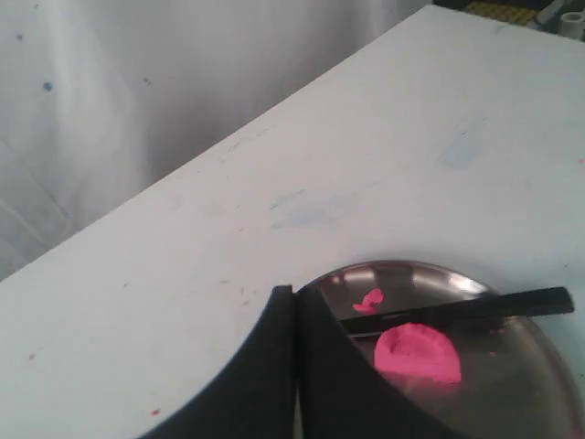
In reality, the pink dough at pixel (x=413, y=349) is 0.041 meters wide.
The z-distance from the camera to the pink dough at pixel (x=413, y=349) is 0.373 meters.
